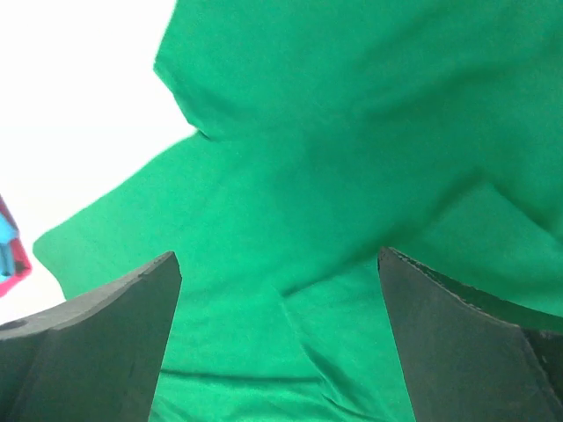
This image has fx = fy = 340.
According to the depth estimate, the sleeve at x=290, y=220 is 25.4 cm from the camera.
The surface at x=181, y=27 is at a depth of 25.6 cm.
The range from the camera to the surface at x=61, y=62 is 35.9 cm.
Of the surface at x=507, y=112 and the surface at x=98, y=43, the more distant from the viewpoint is the surface at x=98, y=43.
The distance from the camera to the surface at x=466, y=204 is 19.1 cm.
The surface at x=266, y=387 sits 30.6 cm from the camera.
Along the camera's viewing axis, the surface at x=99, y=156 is 36.1 cm out.
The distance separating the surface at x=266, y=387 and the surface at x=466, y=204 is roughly 23.1 cm.
